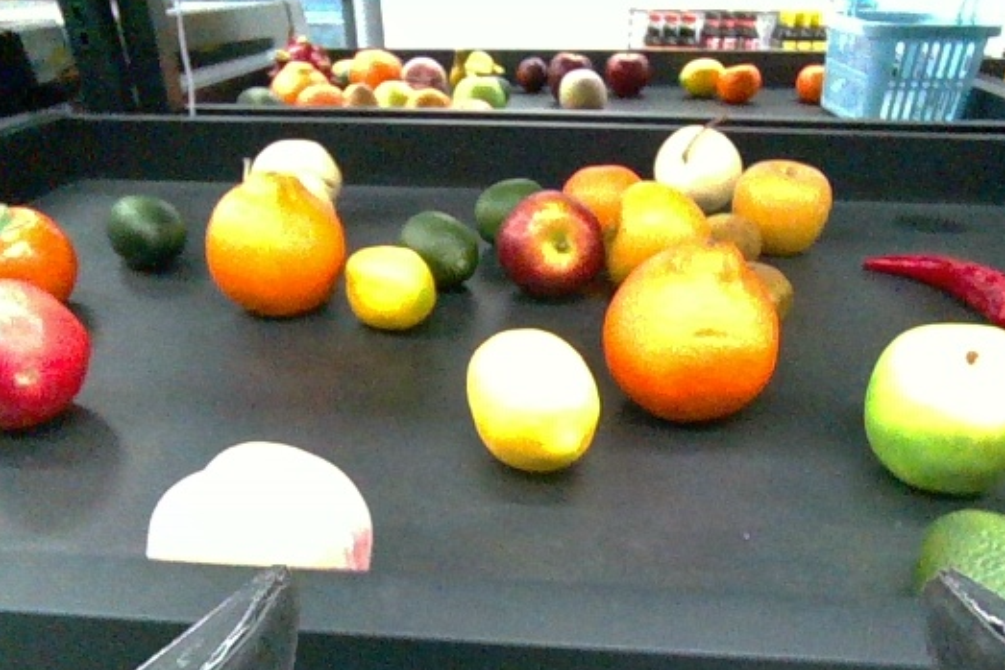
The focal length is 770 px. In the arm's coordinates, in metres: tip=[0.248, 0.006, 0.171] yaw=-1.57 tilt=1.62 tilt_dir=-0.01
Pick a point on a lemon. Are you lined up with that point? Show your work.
Lemon: pixel (533, 398)
Spot straight below the gripper: below the picture
Gap right in the picture ≈ -0.013 m
Gap up in the picture ≈ 0.253 m
Picture right, in the arm's axes = (cos(yaw), sin(yaw)) = (cos(-1.57), sin(-1.57)) = (0.001, -1.000)
Picture up, in the arm's axes = (-sin(yaw), cos(yaw)) = (1.000, 0.001)
Move = gap right * picture right + gap up * picture up = -0.013 * (0.001, -1.000) + 0.253 * (1.000, 0.001) = (0.253, 0.013) m
Target = tip + move = (0.248, 0.006) + (0.253, 0.013) = (0.501, 0.019) m
Length of the move = sqrt(0.253^2 + 0.013^2) = 0.253 m
Lined up (within 0.02 m)? 0.253 >= 0.02, so no
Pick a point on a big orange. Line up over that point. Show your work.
Big orange: pixel (690, 333)
Spot straight below the gripper: below the picture
Gap right in the picture ≈ 0.069 m
Gap up in the picture ≈ 0.298 m
Picture right, in the arm's axes = (cos(yaw), sin(yaw)) = (cos(-1.57), sin(-1.57)) = (0.001, -1.000)
Picture up, in the arm's axes = (-sin(yaw), cos(yaw)) = (1.000, 0.001)
Move = gap right * picture right + gap up * picture up = 0.069 * (0.001, -1.000) + 0.298 * (1.000, 0.001) = (0.298, -0.069) m
Target = tip + move = (0.248, 0.006) + (0.298, -0.069) = (0.546, -0.063) m
Length of the move = sqrt(0.298^2 + (-0.069)^2) = 0.306 m
Lined up to begin with (within 0.02 m)? 0.306 >= 0.02, so no
